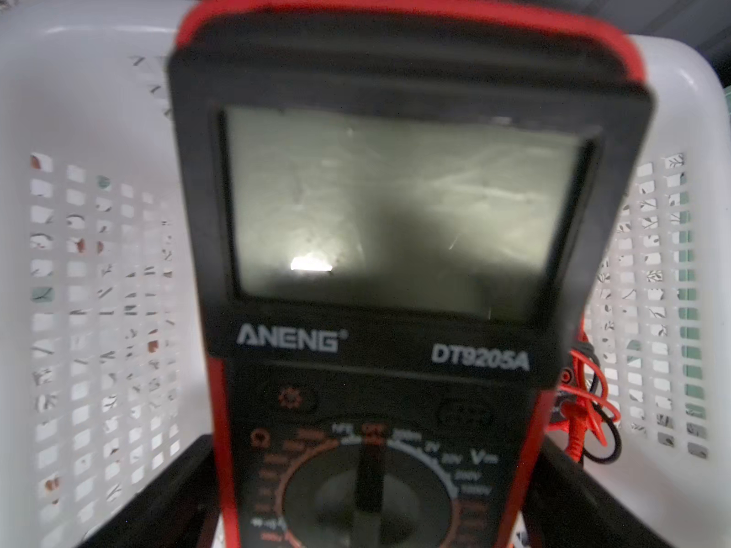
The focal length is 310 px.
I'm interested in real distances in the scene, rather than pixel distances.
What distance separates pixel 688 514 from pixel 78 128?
35.7 cm

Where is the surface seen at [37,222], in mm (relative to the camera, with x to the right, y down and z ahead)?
(-130, -19, 122)

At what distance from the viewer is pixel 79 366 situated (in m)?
0.135

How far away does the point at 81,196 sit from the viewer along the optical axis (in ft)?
0.454

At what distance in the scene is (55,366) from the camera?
4.93 inches

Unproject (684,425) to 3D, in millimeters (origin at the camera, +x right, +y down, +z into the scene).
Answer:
(188, 84, 181)

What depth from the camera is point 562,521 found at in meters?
0.068

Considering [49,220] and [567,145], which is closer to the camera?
[567,145]

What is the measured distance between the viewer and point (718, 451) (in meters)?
0.168

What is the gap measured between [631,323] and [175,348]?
30.1 centimetres

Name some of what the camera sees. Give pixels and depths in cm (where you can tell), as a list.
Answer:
- basket [70,61]: 12.4 cm
- red multimeter [402,212]

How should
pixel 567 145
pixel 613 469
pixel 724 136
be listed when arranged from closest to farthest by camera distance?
pixel 567 145 < pixel 724 136 < pixel 613 469

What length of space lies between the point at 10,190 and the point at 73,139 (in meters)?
0.033

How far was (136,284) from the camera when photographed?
6.60 inches

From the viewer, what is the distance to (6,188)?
11.2 cm

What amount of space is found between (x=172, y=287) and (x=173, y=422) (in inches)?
3.09

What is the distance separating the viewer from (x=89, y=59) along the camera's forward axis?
0.413 ft

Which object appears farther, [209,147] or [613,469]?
[613,469]
